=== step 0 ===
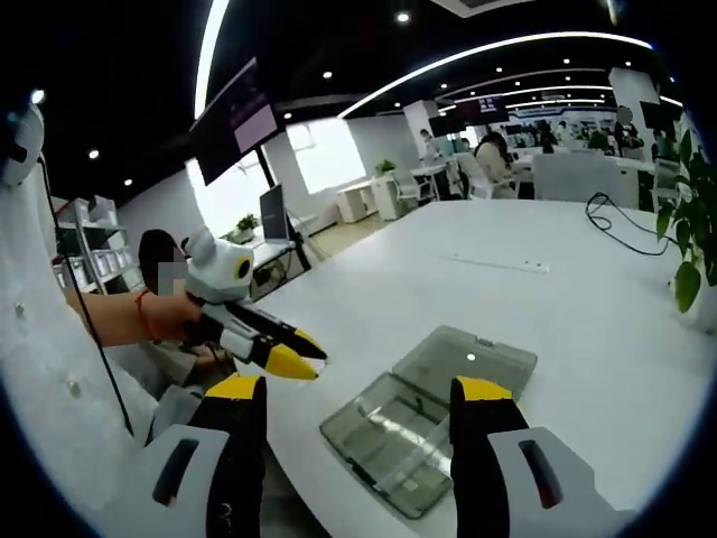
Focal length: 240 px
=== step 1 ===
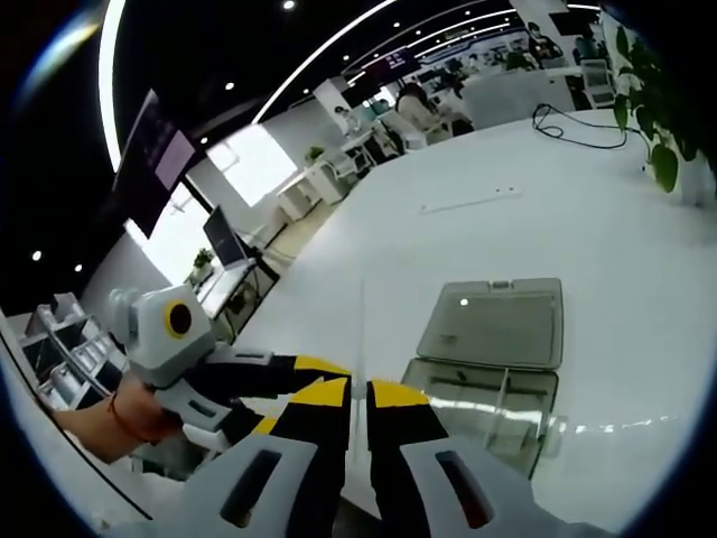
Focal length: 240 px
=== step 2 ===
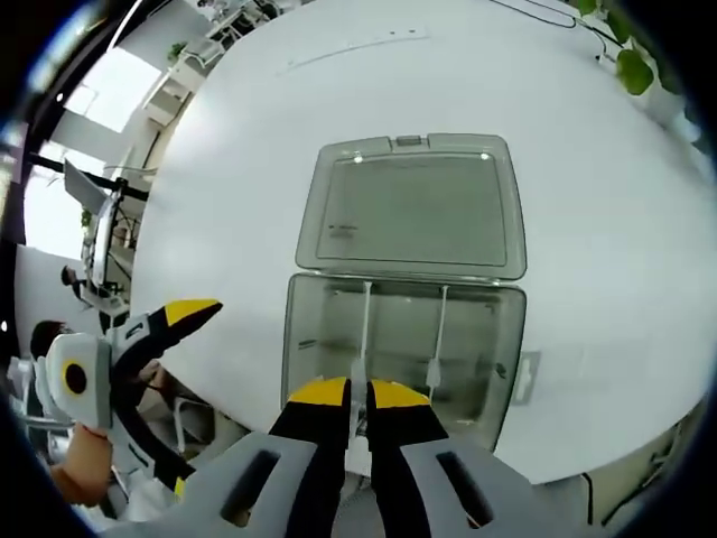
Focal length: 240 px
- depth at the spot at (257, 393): 22.2cm
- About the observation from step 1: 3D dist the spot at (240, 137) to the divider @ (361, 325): 576.7cm
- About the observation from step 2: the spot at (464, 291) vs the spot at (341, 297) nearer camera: the spot at (464, 291)
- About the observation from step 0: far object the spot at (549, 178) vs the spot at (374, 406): the spot at (549, 178)
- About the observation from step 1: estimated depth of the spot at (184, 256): 364.4cm
